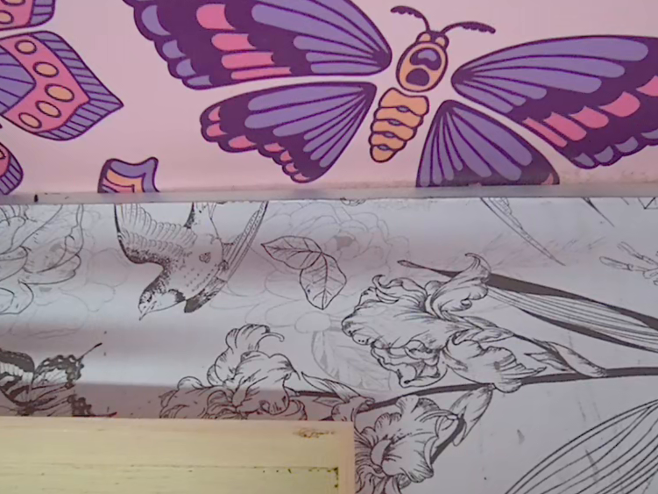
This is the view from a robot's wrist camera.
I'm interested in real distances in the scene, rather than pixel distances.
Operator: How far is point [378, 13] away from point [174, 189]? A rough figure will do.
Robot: Roughly 0.19 m.
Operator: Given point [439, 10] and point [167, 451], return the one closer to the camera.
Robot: Point [167, 451].
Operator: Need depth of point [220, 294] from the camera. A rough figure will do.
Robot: Roughly 0.37 m.
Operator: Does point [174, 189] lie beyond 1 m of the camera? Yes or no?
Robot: No.
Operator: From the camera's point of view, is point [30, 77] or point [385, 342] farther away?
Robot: Point [30, 77].
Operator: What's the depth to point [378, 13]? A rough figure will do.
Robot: Roughly 0.37 m.
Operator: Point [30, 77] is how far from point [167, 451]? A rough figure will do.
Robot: Roughly 0.26 m.
